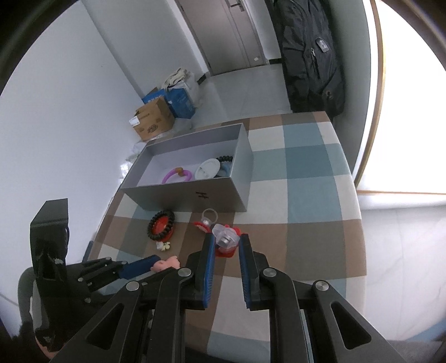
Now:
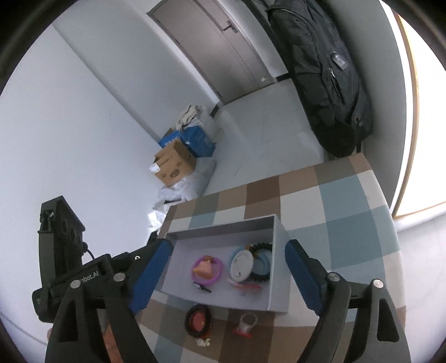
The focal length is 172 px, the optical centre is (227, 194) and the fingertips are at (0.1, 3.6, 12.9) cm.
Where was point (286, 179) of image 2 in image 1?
[255, 120]
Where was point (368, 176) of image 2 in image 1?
[326, 125]
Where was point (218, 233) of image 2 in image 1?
[190, 144]
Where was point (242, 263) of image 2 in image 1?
[209, 168]
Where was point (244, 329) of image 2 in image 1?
[205, 222]
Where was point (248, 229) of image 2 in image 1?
[216, 139]
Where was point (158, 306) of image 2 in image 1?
[124, 221]
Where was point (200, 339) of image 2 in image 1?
[160, 242]
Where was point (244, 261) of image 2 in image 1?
[210, 166]
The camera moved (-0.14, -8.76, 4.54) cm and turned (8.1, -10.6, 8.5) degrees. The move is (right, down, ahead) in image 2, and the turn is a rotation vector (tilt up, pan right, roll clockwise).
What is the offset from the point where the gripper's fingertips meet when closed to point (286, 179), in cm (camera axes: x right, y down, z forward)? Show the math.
In image 1: (255, 120)
Lens distortion: too large to triangulate
Depth by eye ≈ 27.5 cm
Right of the camera ≈ 9.7 cm
Down from the camera ≈ -2.4 cm
Offset = (right, down, depth) - fingertips = (9.7, -2.4, 27.5) - (0.1, 3.6, 12.9) = (9.6, -6.0, 14.6) cm
If I closed now, would that point be between the fingertips? no
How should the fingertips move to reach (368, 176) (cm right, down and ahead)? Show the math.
In image 1: (326, 125)
Lens distortion: too large to triangulate
Depth by eye ≈ 18.2 cm
Right of the camera ≈ 19.8 cm
Down from the camera ≈ -2.5 cm
Offset = (right, down, depth) - fingertips = (19.8, -2.5, 18.2) - (0.1, 3.6, 12.9) = (19.7, -6.1, 5.3) cm
If I closed now, would that point be between the fingertips? no
